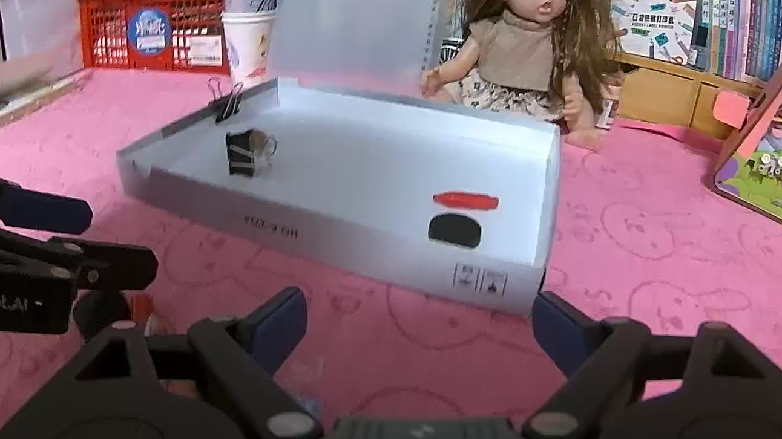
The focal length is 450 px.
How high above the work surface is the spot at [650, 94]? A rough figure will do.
5 centimeters

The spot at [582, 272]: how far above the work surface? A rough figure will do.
0 centimeters

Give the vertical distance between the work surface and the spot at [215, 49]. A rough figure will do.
3 centimeters

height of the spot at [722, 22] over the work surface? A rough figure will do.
16 centimeters

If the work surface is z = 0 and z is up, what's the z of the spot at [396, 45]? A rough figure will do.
6 centimeters

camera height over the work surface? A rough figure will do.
16 centimeters

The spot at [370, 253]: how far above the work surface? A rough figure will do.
2 centimeters

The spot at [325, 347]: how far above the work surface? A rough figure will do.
0 centimeters

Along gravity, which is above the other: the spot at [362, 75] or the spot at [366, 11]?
the spot at [366, 11]

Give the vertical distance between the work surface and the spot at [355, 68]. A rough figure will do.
3 centimeters

